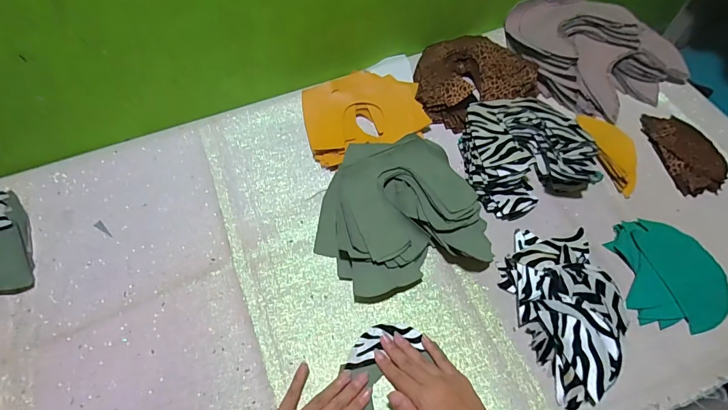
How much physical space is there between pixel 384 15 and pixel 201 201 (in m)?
0.414

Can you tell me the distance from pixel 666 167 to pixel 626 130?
0.078 m

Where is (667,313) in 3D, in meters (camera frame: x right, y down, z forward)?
(0.360, 0.128, 0.476)

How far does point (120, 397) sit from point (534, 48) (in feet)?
2.495

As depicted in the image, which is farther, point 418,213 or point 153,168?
point 153,168

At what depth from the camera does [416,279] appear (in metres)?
0.509

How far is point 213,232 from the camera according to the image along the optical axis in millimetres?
556

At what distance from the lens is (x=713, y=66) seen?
81.7cm

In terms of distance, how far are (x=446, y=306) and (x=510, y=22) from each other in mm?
537

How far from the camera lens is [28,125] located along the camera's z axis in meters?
0.564

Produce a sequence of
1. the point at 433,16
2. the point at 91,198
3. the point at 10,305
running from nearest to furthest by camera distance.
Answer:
1. the point at 10,305
2. the point at 91,198
3. the point at 433,16

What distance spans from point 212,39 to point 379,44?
0.889 ft

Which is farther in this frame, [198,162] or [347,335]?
[198,162]

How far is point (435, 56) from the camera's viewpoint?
673 millimetres

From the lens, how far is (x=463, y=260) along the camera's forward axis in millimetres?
518

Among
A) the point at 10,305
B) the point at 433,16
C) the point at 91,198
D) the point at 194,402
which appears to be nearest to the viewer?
the point at 194,402

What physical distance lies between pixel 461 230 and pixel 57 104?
579 millimetres

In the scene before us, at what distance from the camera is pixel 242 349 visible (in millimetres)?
478

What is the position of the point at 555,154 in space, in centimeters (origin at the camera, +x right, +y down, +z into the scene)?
(25.9, -6.8, 54.3)

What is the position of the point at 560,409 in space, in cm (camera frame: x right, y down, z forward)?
(21.5, 22.4, 43.9)

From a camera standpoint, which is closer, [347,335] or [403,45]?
[347,335]

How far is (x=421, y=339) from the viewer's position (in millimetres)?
472

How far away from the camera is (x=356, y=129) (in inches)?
24.70
